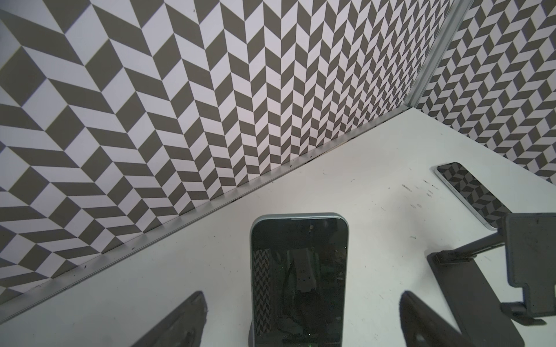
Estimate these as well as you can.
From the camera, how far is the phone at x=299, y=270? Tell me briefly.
Looks like 15.3 cm.
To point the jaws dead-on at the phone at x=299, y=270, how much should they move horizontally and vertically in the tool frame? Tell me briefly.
Shift 0.4 cm to the right and 3.8 cm down.
